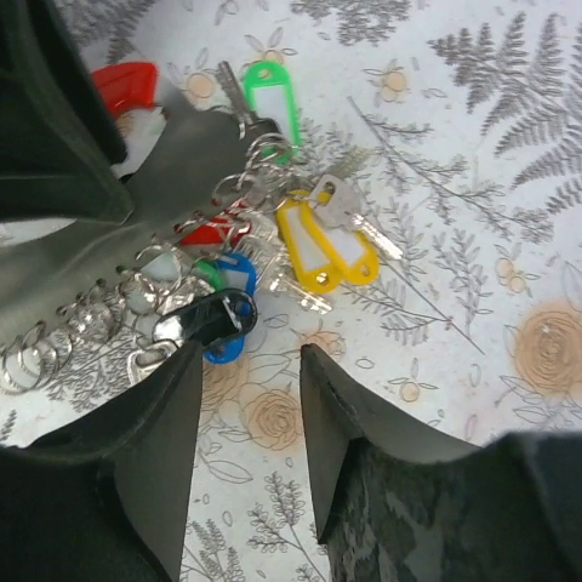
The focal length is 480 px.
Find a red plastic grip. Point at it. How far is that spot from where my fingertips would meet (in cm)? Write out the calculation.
Where the fingertips would meet: pixel (250, 355), depth ~ 14.9 cm
Red plastic grip: pixel (125, 85), depth ~ 20.9 cm
Forward = object depth - fingertip depth = 20.9 - 14.9 = 6.0 cm
Right of the fingertips ~ -5.6 cm
Down from the fingertips ~ -11.2 cm
Distance = sqrt(forward**2 + right**2 + down**2) = sqrt(6.0**2 + (-5.6)**2 + (-11.2)**2) = 13.9 cm
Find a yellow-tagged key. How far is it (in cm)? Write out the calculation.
Location: (317, 273)
Edges: (283, 205), (326, 291)
Span in pixels = sqrt((326 - 283)**2 + (291 - 205)**2) = 96 px
True span ~ 4.4 cm
Distance from the camera = focal length * true span / span in pixels = 480 * 4.4 / 96 = 22.0 cm
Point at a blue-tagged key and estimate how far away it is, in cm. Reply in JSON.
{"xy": [239, 273], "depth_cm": 21.1}
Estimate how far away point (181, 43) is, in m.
0.217
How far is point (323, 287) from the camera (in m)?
0.215
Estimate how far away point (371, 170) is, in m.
0.224
